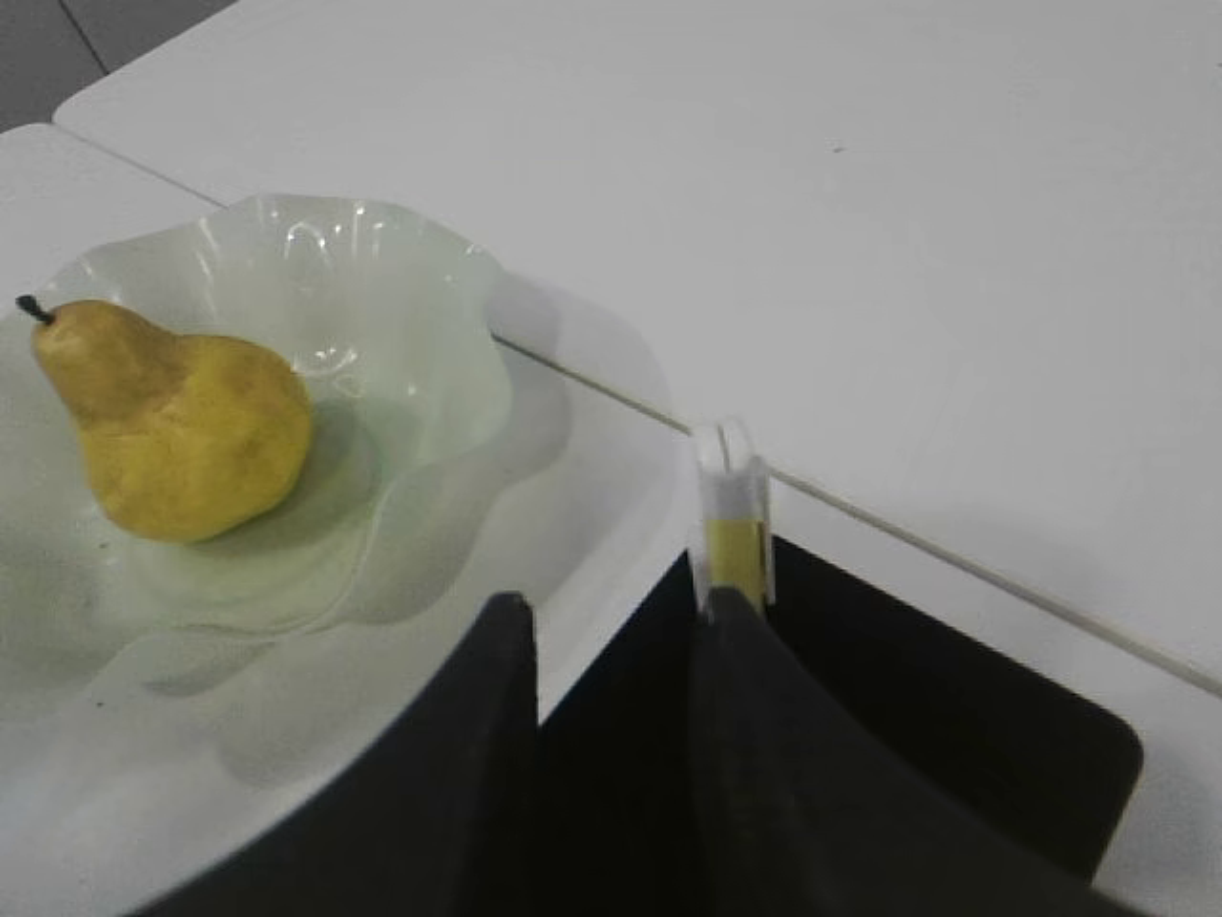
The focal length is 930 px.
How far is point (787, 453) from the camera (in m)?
0.310
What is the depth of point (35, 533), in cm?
33.3
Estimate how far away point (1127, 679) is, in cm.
23.8
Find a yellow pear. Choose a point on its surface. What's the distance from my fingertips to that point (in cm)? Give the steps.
Where the fingertips would meet: at (606, 618), depth ≈ 12.1 cm
Yellow pear: at (193, 421), depth ≈ 28.9 cm
Forward = object depth − fingertip depth = 28.9 − 12.1 = 16.8 cm
Right of the fingertips ≈ -12.8 cm
Down from the fingertips ≈ -2.6 cm
Total distance = √(forward² + right² + down²) = √(16.8² + (-12.8)² + (-2.6)²) = 21.3 cm
